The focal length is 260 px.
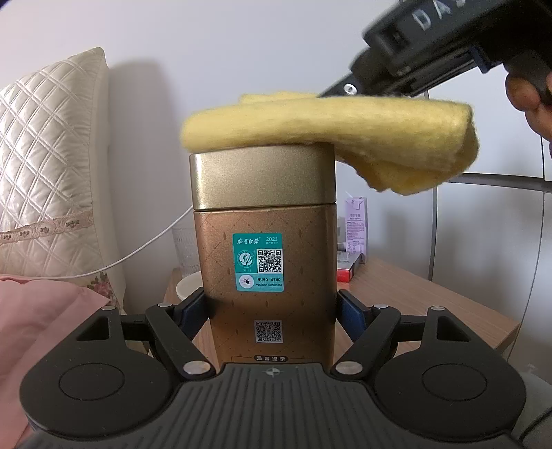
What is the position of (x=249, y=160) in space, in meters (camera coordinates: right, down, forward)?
(-0.014, -0.030, 0.102)

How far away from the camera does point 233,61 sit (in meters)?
0.555

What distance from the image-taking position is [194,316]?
0.109 meters

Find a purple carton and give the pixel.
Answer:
[355, 228]

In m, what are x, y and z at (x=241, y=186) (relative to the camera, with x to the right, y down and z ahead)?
(-0.017, -0.019, 0.104)

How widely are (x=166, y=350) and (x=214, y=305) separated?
0.050 meters

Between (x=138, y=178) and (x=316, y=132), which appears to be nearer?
(x=316, y=132)

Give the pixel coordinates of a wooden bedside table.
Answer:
(414, 300)

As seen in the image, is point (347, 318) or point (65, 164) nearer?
point (347, 318)

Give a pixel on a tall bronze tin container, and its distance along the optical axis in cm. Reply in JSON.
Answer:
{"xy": [265, 263], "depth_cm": 10.9}

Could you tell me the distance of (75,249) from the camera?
0.346 metres

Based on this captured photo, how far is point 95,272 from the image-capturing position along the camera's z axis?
375mm

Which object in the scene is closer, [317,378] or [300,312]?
[317,378]

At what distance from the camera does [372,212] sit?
0.731 meters

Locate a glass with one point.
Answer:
(184, 249)

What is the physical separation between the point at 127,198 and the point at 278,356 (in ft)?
1.726

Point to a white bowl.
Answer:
(188,286)

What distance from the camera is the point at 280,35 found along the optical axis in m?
0.584

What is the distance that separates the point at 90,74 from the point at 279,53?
0.493 meters

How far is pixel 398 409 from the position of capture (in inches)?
1.68

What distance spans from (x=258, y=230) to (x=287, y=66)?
67.6cm

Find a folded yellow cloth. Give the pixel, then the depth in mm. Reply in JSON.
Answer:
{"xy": [324, 131], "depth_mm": 94}

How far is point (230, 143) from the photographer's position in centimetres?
10.0
